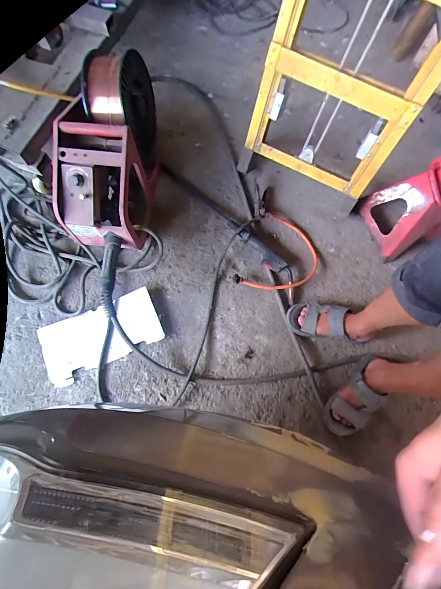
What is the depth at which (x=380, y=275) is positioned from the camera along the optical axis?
1.008 m

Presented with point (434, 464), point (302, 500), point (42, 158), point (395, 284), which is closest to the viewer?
point (434, 464)

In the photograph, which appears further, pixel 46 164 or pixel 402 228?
pixel 46 164

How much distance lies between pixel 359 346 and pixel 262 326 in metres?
0.311

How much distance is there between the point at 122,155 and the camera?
0.726 metres

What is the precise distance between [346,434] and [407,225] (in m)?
0.646

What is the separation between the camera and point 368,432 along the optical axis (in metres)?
0.848

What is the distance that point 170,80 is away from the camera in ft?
4.051

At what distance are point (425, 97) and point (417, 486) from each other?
0.848 metres

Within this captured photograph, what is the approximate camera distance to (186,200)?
104.3 centimetres

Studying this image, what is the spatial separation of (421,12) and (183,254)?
1405 mm

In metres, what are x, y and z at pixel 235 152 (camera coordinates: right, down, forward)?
(0.058, -0.534, 1.105)

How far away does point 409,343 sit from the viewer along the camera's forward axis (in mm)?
916

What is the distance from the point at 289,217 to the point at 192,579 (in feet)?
3.276

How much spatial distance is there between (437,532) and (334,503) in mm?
127

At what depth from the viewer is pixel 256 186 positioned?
1005 mm

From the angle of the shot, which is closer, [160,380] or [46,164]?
[160,380]

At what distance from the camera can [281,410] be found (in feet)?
2.784

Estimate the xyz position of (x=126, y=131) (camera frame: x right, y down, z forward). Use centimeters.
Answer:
(-22.6, -39.2, 70.6)

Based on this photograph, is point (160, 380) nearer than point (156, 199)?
Yes

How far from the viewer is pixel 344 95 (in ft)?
2.362

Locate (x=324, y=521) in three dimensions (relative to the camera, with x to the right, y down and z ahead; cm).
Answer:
(8.1, 17.8, 22.9)

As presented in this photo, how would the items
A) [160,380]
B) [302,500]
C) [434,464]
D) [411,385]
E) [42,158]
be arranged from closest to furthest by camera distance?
[434,464]
[302,500]
[411,385]
[160,380]
[42,158]
